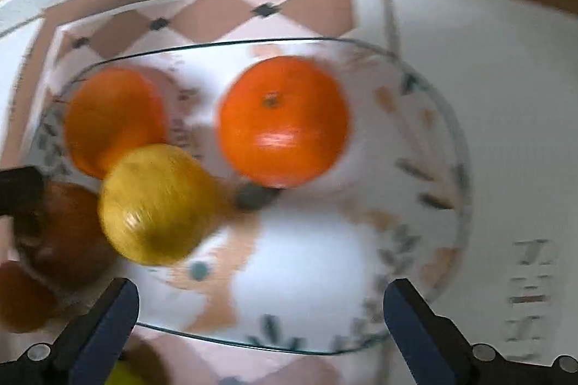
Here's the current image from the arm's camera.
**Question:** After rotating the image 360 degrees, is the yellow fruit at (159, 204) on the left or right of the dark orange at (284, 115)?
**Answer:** left

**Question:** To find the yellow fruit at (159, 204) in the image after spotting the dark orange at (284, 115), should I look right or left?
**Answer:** left

